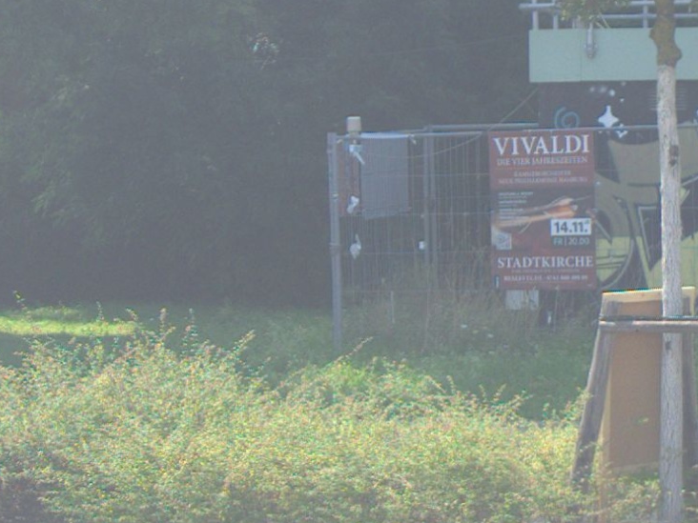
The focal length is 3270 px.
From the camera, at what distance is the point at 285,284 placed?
3387 centimetres

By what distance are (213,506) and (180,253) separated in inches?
870

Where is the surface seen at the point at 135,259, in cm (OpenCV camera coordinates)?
(-265, -3, 4068)

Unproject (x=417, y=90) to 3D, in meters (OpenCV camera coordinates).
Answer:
(0.69, -1.72, 33.22)

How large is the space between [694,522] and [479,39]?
18.9 metres

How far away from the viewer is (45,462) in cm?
1592

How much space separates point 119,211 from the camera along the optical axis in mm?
34797

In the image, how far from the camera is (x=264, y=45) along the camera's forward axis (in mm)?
28757

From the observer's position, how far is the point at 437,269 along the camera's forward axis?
27.9 meters

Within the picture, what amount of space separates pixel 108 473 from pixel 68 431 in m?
0.45

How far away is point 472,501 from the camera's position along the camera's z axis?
589 inches

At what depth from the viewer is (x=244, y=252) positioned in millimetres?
34142

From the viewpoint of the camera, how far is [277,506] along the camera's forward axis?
15.4 metres

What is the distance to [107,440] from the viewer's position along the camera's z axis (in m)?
16.0

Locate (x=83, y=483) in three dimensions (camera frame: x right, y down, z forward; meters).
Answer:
(-1.27, 1.06, 15.62)

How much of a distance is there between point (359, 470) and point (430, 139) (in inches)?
501

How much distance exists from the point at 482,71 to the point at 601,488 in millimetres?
18821
